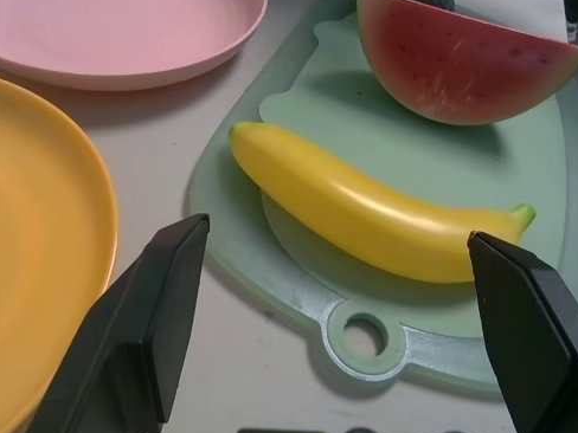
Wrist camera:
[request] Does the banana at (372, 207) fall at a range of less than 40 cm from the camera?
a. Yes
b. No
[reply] a.
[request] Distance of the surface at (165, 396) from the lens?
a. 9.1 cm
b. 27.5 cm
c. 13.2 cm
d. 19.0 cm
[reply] a.
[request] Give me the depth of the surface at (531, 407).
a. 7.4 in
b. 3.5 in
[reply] b.
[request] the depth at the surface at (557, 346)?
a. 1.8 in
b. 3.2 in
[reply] b.
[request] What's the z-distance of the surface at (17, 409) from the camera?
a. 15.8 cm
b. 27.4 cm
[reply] a.
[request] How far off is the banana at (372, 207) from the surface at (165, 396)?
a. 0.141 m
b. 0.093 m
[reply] a.
